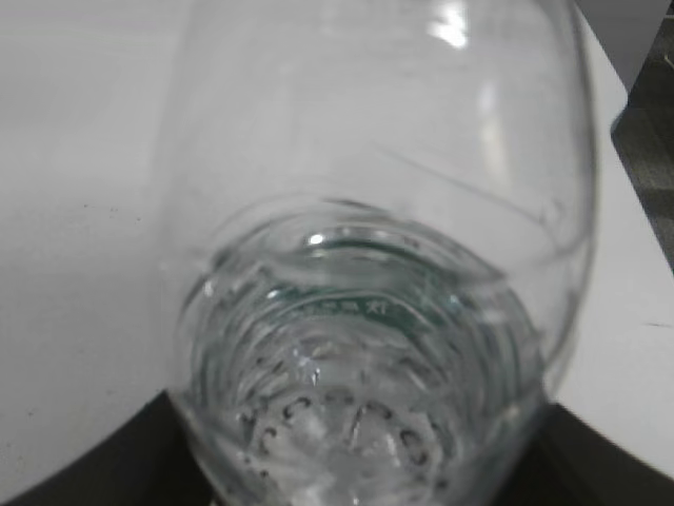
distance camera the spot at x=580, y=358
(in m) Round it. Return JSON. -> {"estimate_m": 0.18}
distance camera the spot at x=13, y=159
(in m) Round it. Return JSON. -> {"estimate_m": 0.24}
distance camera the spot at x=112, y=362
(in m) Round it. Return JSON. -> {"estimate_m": 0.18}
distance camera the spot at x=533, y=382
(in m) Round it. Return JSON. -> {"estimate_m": 0.18}
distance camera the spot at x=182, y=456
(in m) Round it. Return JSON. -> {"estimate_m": 0.09}
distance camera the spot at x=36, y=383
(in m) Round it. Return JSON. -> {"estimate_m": 0.17}
